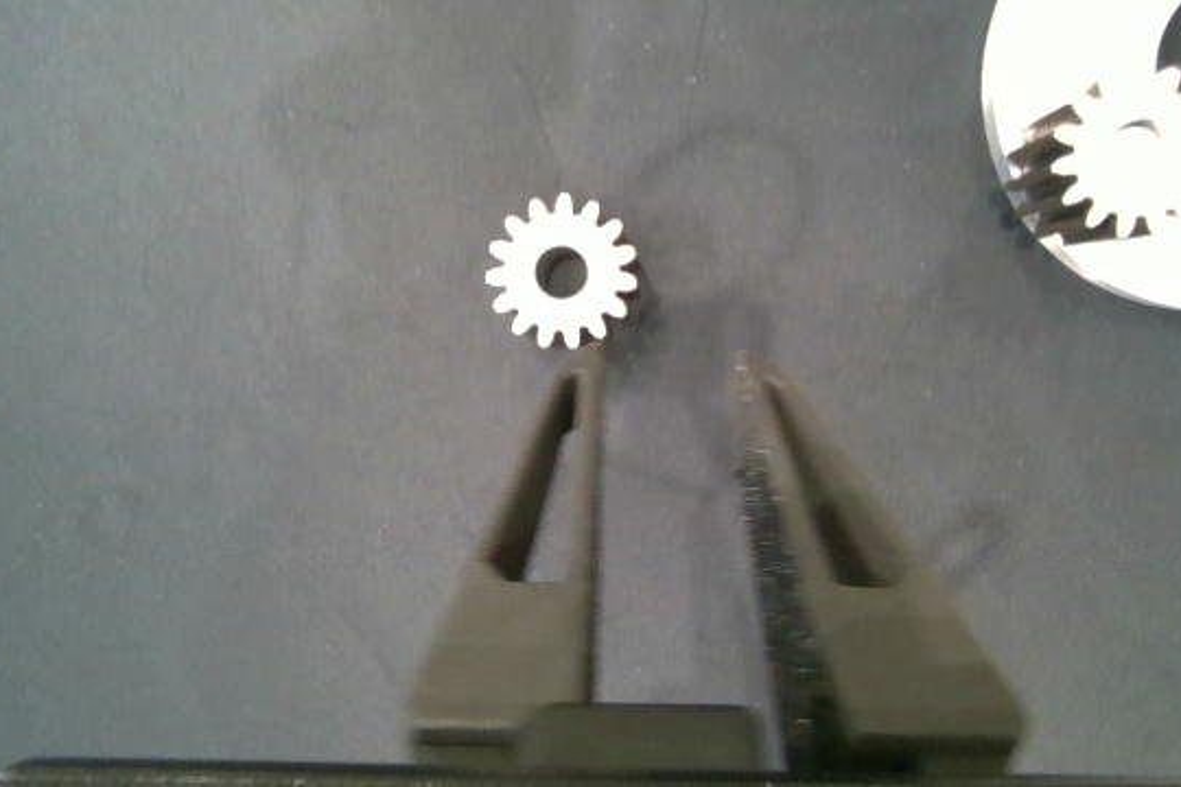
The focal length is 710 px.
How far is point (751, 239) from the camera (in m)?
0.22
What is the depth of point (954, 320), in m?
0.22
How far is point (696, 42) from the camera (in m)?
0.22
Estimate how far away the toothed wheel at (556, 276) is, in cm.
20.8
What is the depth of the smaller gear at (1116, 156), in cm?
17.6
